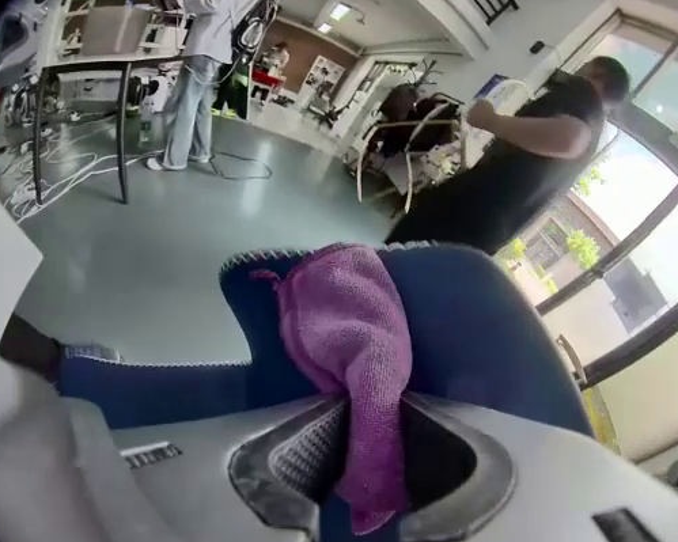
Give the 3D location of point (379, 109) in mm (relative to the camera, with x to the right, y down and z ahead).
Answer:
(393, -1865, 2019)

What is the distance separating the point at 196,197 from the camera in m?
1.169

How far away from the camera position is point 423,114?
1972 mm

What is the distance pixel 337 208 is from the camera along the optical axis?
1.882m

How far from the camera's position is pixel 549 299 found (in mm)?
1205

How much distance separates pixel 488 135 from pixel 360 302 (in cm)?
280.3

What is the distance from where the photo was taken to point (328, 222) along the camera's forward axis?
5.423ft

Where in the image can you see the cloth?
(345, 333)

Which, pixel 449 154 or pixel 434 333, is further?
pixel 449 154

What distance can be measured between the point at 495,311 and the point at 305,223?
58.69 inches

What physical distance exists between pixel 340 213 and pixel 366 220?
299 millimetres

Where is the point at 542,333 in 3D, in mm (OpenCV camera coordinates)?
(105, 31, 71)

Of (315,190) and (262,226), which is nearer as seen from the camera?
(262,226)

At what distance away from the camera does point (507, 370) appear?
74 mm

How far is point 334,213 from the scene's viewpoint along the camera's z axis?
5.877 ft

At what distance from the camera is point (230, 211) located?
1234 millimetres

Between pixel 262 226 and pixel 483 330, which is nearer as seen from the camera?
pixel 483 330

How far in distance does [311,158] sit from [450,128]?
166.6cm
